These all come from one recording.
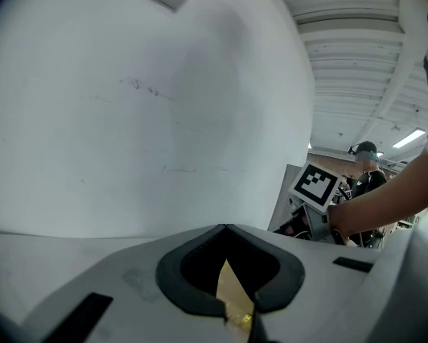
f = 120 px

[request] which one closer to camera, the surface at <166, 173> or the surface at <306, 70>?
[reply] the surface at <166, 173>
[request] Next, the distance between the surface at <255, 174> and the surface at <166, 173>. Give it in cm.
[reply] My estimate is 39.6 centimeters.
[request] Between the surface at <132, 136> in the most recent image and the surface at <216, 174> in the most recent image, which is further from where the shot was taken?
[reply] The surface at <216, 174> in the most recent image is the more distant one.
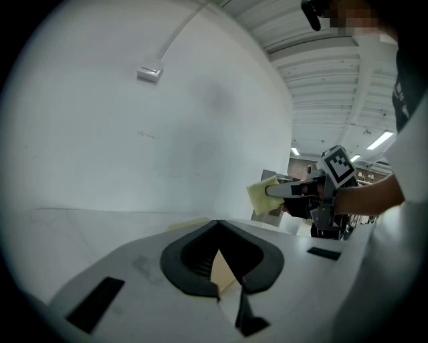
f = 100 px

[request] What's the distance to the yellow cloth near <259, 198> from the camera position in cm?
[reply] It's roughly 22.2 centimeters from the lens.
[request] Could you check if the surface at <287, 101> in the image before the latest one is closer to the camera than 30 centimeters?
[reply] No
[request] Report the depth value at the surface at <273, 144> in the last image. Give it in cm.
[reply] I'd estimate 100.1 centimeters.
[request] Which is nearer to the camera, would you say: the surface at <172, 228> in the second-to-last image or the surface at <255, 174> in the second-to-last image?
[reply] The surface at <172, 228> in the second-to-last image, I think.
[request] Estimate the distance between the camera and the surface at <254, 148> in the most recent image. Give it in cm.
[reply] Depth: 77.4 centimeters.
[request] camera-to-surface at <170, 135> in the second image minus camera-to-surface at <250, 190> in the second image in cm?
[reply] The surface at <170, 135> in the second image sits 15.8 centimeters further back.
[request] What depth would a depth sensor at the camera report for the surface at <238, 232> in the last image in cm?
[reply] It's 7.4 centimeters away.
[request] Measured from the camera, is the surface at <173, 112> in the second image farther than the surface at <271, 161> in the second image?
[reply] No
